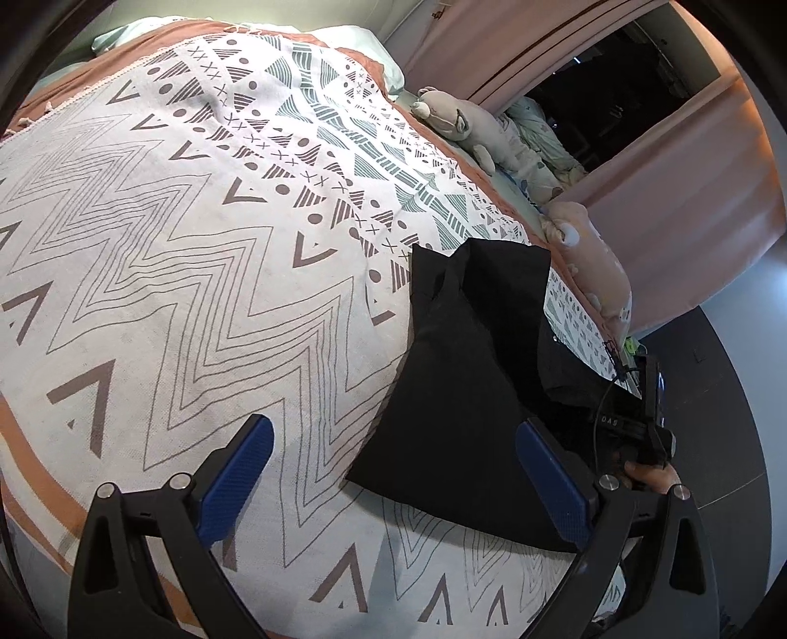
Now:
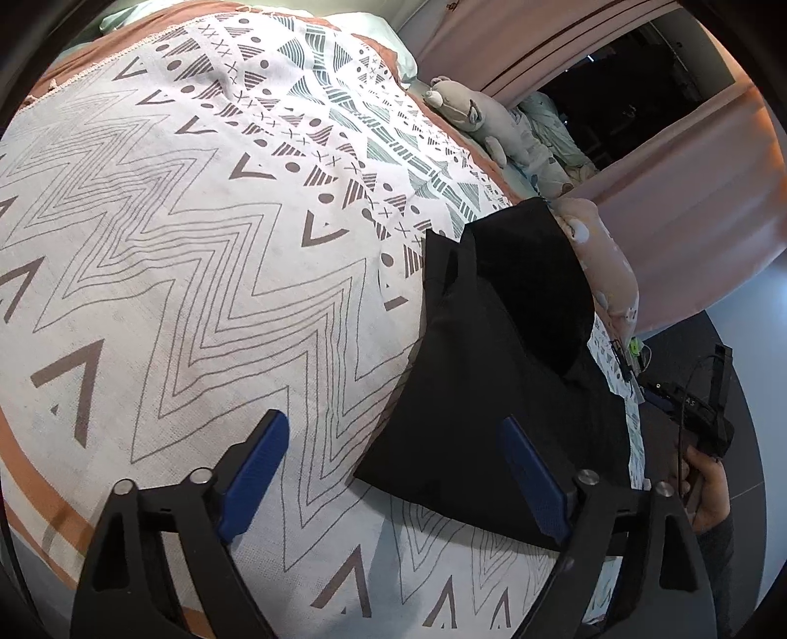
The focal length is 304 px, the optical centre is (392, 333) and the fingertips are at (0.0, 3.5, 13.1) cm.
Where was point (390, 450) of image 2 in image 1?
[380, 455]
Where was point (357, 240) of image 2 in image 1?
[345, 259]
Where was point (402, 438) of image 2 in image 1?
[390, 443]
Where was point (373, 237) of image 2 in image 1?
[360, 255]
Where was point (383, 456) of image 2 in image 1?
[374, 461]
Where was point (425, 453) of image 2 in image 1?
[412, 458]
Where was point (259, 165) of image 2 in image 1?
[250, 189]
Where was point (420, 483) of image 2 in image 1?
[412, 486]
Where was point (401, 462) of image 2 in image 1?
[389, 466]
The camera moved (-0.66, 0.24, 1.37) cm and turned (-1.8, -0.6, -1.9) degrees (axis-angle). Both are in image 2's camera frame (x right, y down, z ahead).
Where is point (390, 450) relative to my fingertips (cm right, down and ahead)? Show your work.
Match in image 1: (380, 455)
Lens distortion: too large to triangulate
Depth by eye ≈ 14.8 cm
Right of the camera ≈ -0.1 cm
Down from the camera ≈ 6.0 cm
From the fingertips = (right, down, depth) - fingertips = (-0.1, 6.0, 14.8) - (0.0, 3.5, 13.1) = (-0.1, 2.5, 1.7) cm
Is that point where the fingertips would close? no
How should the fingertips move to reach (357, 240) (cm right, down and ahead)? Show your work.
Match in image 1: (345, 259)
Lens distortion: small
With the camera's turn undone = (345, 259) rotated by (1.8, 0.6, 1.9) degrees = (351, 247)
Parallax in y = 247 - 240 = 7 px, too small to triangulate
Depth by eye ≈ 22.3 cm
Right of the camera ≈ -2.6 cm
Down from the camera ≈ -7.1 cm
From the fingertips = (right, down, depth) - fingertips = (-2.6, -7.1, 22.3) - (0.0, 3.5, 13.1) = (-2.6, -10.6, 9.2) cm
Is that point where the fingertips would close? no
